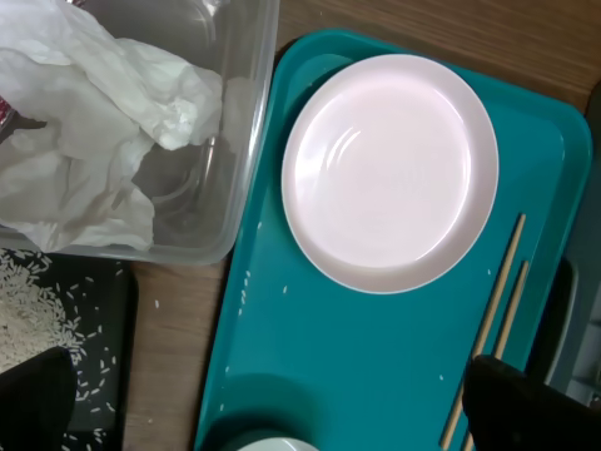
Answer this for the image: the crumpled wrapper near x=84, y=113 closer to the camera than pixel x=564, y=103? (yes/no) yes
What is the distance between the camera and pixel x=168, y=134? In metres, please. approx. 0.250 m
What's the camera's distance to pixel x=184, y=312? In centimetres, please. approx. 31.8 cm
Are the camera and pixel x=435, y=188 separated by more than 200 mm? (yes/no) yes
